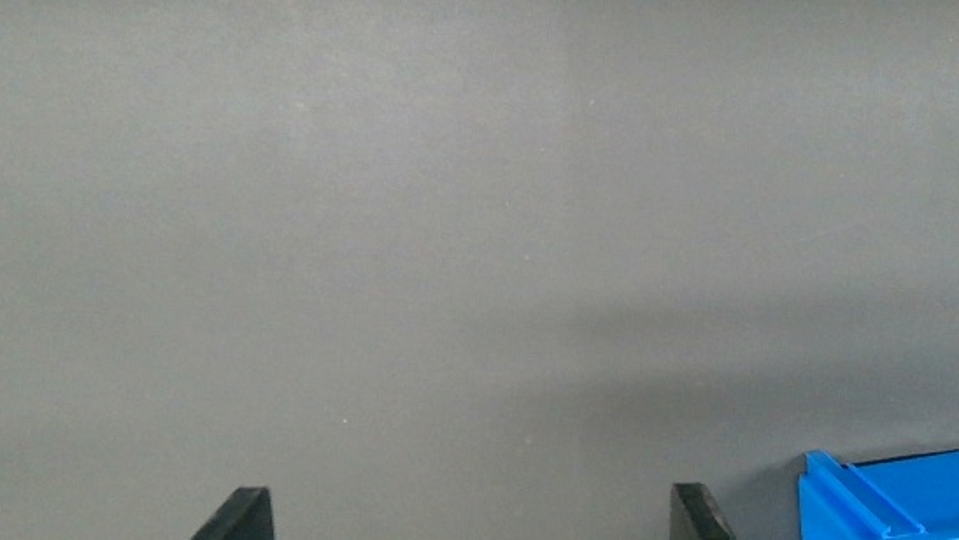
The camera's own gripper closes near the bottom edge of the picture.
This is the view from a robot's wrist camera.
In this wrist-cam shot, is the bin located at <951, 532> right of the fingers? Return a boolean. True
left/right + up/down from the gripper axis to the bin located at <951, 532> Shift 0.307 m right and 0.140 m down.
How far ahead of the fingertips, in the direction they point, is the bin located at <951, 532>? About 0.286 m along the axis.
